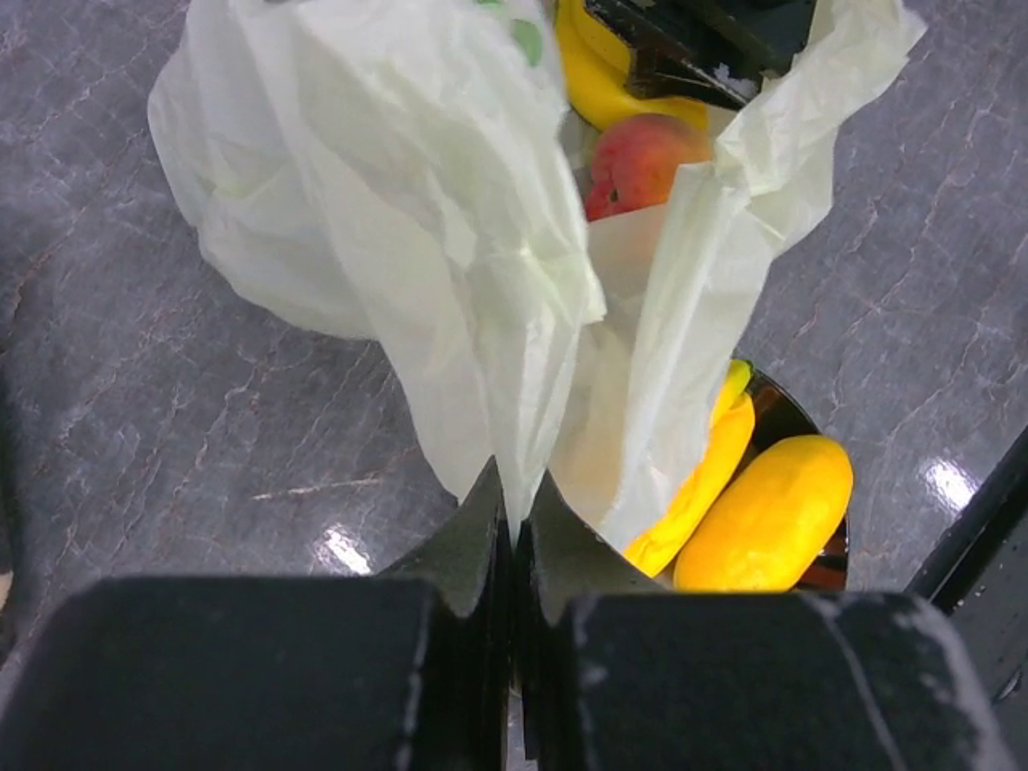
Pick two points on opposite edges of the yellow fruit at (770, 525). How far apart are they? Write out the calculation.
Physical span ≈ 5.5 cm
Edges: (724, 491), (815, 558)
Span in the image = √((815 − 724)² + (558 − 491)²) = 113 px
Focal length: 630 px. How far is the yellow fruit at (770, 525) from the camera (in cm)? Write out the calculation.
Distance = focal length × physical span / span in the image = 630 × 5.5 / 113 = 30.7 cm
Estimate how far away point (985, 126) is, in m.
0.431
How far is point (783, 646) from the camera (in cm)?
3.1
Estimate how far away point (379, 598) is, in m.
0.034
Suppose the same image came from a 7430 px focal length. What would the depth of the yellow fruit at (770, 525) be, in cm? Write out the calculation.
Distance = focal length × physical span / span in the image = 7430 × 5.5 / 113 = 361.6 cm
